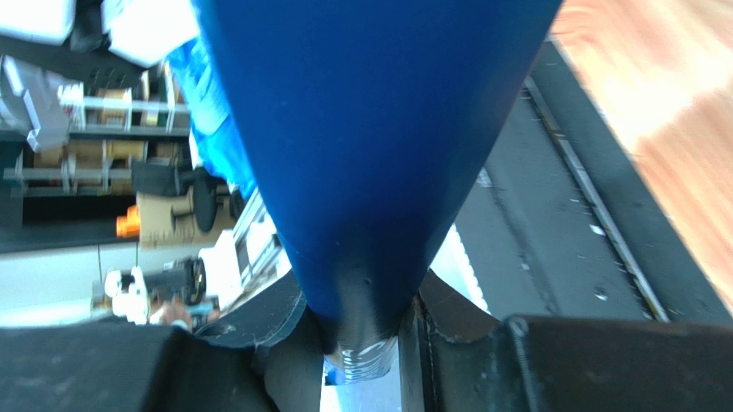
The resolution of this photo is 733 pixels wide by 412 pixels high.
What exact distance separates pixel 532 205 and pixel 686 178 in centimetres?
9.8

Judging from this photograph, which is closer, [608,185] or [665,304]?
[665,304]

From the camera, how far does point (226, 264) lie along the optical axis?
100.5 cm

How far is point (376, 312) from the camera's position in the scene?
83 millimetres

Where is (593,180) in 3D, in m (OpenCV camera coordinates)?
(0.159, -0.018, 0.277)

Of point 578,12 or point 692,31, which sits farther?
point 578,12

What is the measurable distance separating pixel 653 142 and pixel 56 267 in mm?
4368

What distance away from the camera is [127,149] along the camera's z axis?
4.35 metres

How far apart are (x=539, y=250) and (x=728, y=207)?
11.4 centimetres

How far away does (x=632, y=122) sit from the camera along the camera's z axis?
0.811ft

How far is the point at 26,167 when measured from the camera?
3.92m

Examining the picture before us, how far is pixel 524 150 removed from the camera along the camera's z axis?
310mm

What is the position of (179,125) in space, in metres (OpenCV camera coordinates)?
(-2.029, -0.869, 4.221)

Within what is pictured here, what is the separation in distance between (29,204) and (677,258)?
4.93 m

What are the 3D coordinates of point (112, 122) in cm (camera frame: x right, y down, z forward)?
(-267.6, -88.0, 408.9)

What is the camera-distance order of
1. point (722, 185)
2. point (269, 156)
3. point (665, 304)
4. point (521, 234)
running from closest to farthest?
point (269, 156), point (722, 185), point (665, 304), point (521, 234)

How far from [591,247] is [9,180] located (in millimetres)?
4940

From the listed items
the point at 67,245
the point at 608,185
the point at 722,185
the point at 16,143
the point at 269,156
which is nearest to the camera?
the point at 269,156

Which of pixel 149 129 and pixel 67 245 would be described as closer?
pixel 67 245

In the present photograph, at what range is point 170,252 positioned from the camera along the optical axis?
3.45m

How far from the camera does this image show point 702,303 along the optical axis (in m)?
0.23

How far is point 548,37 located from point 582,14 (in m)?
0.03

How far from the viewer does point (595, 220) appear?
0.27 meters
